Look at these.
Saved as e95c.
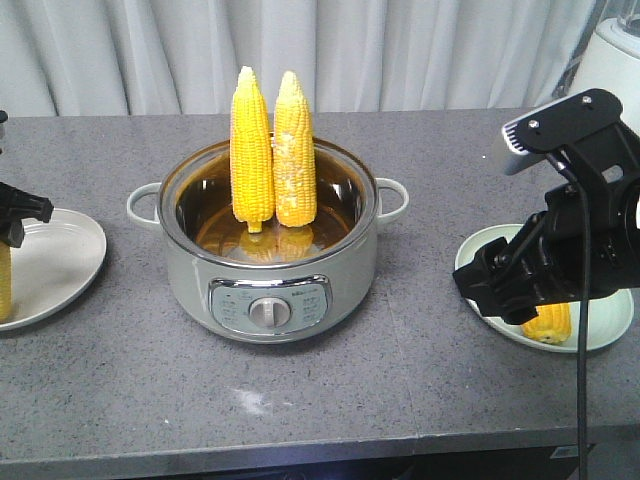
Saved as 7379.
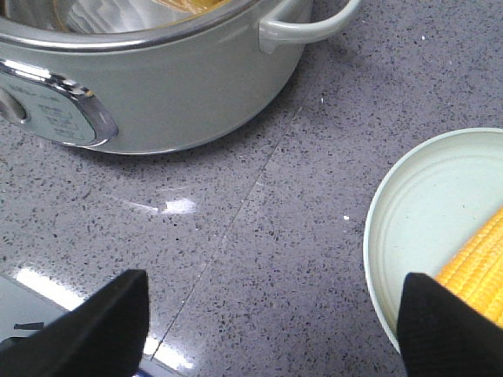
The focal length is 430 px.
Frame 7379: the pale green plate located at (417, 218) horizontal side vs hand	right
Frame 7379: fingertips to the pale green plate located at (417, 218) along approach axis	7.4 inches
